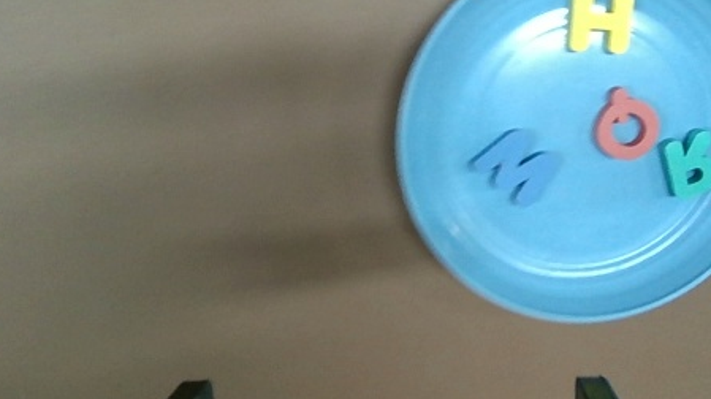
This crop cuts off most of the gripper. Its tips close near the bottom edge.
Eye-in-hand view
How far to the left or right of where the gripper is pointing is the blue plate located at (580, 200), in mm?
Right 91 millimetres

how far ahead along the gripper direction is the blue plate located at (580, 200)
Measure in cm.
~17.5 centimetres

